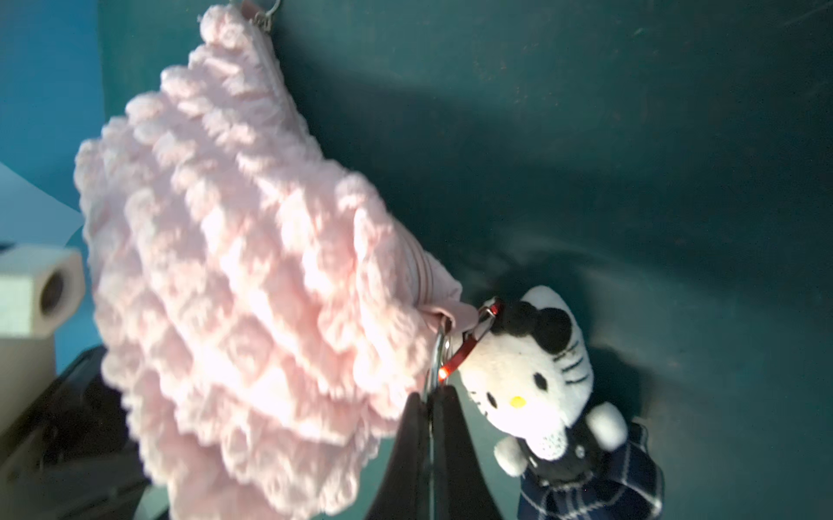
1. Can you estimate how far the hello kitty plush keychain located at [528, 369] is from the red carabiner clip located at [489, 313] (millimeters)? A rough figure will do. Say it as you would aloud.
twenty-seven millimetres
